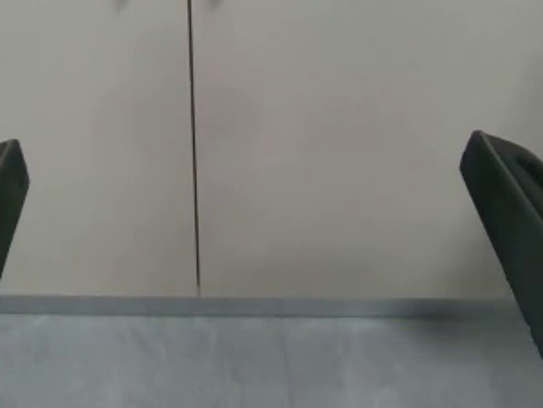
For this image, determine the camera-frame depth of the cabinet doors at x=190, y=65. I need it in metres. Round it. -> 0.50m
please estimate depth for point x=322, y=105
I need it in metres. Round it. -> 0.53m
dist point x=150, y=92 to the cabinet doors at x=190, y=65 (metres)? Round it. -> 0.04m
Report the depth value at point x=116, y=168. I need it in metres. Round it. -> 0.56m
